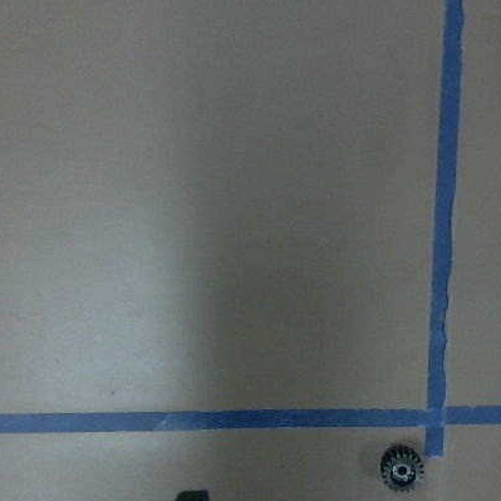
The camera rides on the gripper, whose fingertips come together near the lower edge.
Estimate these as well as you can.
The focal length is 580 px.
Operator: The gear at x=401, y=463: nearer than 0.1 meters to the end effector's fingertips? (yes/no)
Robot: No
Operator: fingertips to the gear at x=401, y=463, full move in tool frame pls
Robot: Right: 0.019 meters; down: 0.047 meters; forward: 0.134 meters
